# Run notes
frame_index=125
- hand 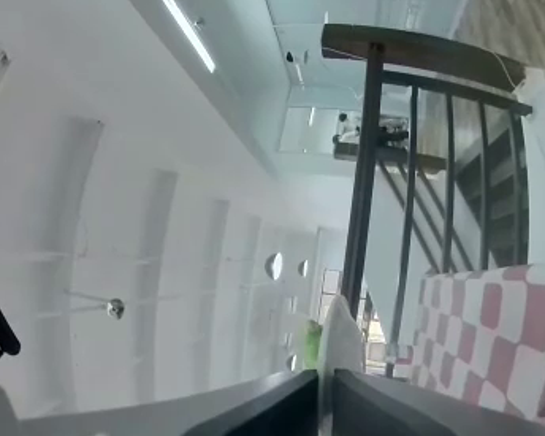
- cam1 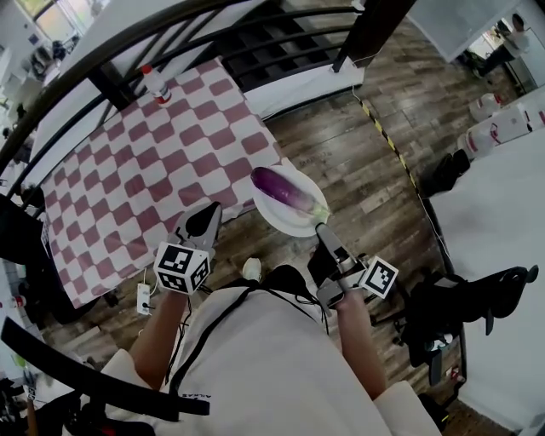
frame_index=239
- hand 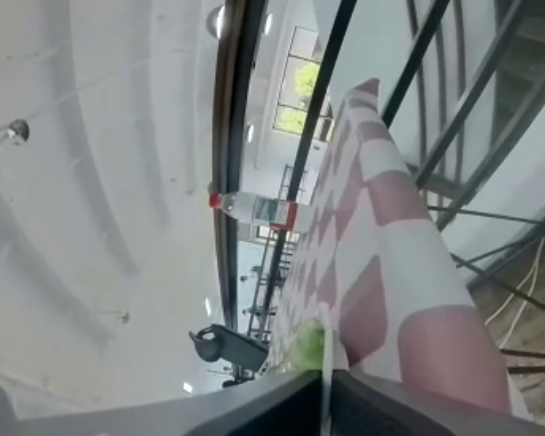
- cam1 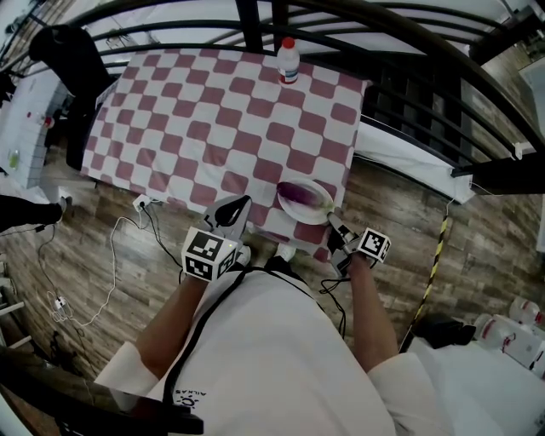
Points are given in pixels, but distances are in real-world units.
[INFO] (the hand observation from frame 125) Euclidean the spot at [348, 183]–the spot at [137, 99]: 2.89 meters.
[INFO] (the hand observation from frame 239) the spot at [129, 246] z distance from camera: 4.59 meters.
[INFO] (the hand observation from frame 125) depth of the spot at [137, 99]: 2.03 meters.
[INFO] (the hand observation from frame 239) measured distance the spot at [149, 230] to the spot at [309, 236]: 5.41 meters.
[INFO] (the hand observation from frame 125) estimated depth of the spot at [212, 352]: 4.60 meters.
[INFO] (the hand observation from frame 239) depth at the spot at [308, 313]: 0.35 meters.
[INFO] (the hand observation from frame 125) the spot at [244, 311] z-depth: 5.65 meters.
